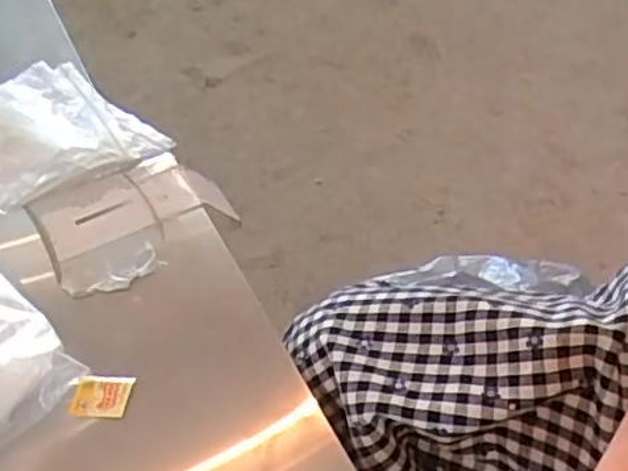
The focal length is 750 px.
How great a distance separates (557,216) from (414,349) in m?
0.927

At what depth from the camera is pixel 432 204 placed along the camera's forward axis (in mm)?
1352

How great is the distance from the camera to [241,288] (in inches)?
22.57

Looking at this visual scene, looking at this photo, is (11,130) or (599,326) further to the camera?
(11,130)

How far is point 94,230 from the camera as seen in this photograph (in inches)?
24.62

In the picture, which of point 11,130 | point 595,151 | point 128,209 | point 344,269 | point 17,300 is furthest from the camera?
point 595,151

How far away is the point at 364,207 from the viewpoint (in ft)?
4.504

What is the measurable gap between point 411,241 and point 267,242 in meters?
0.255

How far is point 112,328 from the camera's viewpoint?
0.568 metres

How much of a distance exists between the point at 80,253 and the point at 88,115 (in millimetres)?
178

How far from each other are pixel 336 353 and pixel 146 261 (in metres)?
0.193

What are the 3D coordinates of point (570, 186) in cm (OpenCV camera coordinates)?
(48.5, -9.3, 138.7)

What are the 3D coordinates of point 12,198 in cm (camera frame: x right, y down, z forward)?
(-26.3, -3.3, 67.2)

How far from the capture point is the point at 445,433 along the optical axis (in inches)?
17.43

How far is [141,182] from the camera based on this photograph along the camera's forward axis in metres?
0.667

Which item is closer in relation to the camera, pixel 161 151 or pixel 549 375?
pixel 549 375

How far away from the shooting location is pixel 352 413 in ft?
1.501

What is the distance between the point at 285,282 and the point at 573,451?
0.849 m

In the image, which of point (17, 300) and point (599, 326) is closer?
point (599, 326)

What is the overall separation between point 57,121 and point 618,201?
3.292 ft

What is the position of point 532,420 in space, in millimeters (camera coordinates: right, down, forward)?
(132, 111, 443)

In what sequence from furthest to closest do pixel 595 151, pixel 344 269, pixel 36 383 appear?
pixel 595 151, pixel 344 269, pixel 36 383

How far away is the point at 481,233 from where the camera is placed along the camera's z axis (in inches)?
51.54
